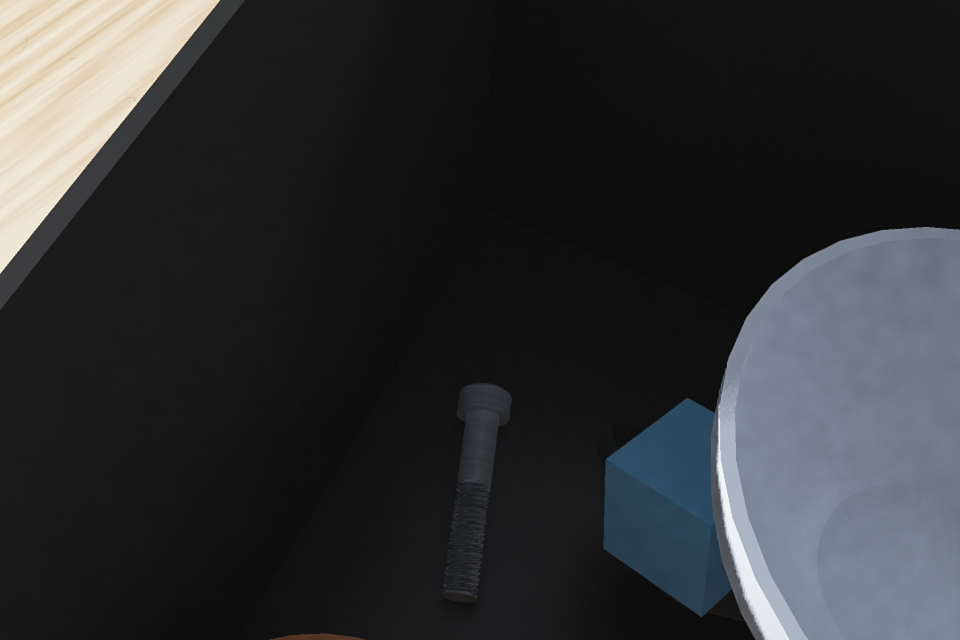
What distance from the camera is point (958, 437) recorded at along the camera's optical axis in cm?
27.0

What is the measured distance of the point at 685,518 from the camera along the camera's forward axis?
249 mm

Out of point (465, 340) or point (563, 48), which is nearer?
point (563, 48)

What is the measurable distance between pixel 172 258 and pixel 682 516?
122 mm

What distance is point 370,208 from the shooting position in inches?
12.76

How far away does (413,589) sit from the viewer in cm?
37.9

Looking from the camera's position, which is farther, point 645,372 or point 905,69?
point 645,372

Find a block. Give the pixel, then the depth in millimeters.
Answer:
(668, 508), 252 millimeters

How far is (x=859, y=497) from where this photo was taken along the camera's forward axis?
26.1cm

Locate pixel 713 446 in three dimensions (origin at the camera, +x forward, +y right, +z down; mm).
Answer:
(214, 44, 24)

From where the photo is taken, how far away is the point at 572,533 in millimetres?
389

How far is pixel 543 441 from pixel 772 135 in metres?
0.134

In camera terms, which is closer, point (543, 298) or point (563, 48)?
point (563, 48)

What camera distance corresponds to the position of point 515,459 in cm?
40.2

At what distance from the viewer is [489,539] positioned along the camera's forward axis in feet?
1.272

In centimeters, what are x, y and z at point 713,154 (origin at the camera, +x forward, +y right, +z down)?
(36.3, 7.5, -5.3)

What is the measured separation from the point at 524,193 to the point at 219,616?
0.189m

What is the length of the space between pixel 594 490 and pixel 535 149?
0.122 meters
